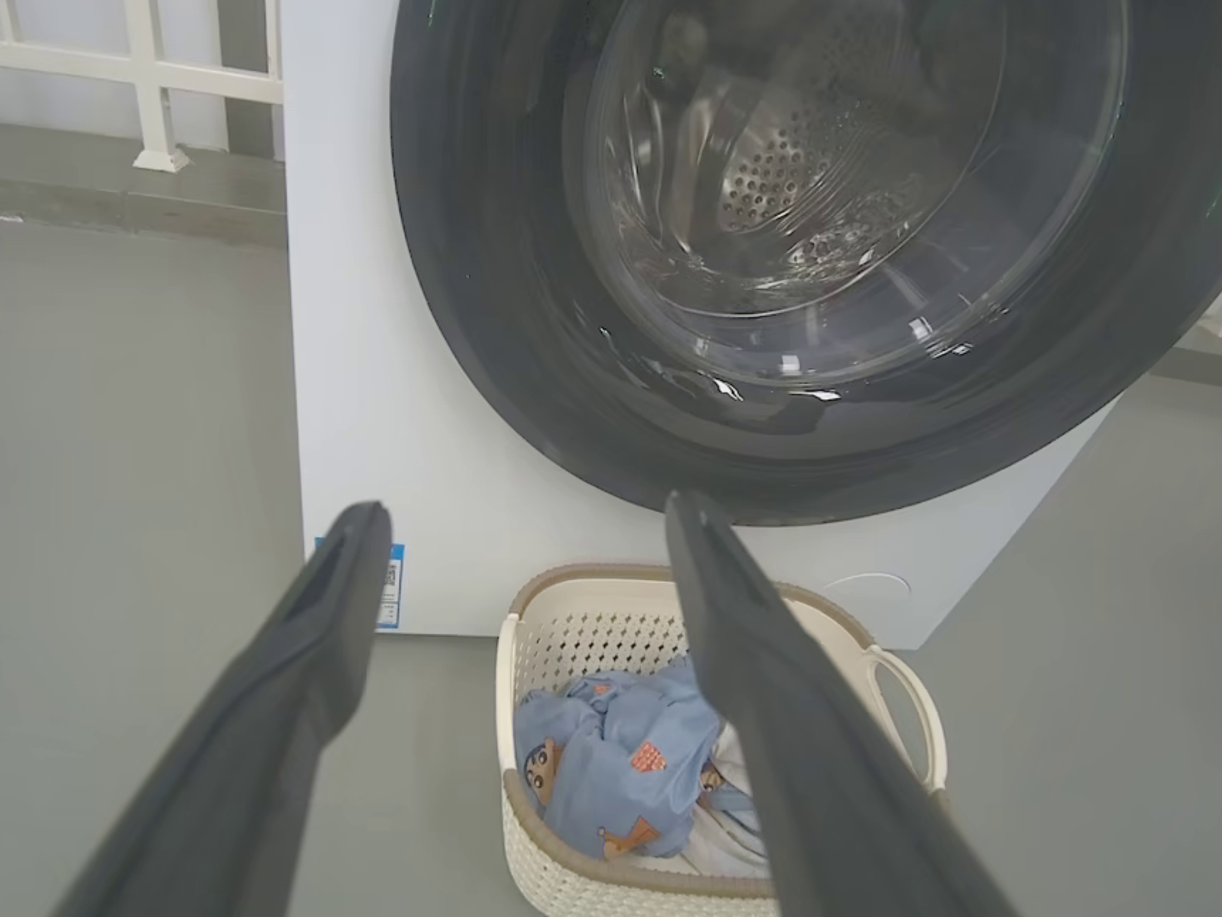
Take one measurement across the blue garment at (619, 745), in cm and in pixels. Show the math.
True span ≈ 12.7 cm
Endpoints: (607, 673), (638, 849)
Span in the image = sqrt((638 - 607)^2 + (849 - 673)^2) = 179 px
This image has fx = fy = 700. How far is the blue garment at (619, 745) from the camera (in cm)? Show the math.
Distance from the camera = focal length * true span / span in the image = 700 * 12.7 / 179 = 49.7 cm
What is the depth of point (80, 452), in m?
0.710
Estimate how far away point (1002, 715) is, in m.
0.642
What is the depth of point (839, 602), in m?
0.622
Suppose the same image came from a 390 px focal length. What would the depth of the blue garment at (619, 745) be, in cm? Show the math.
Distance from the camera = focal length * true span / span in the image = 390 * 12.7 / 179 = 27.7 cm
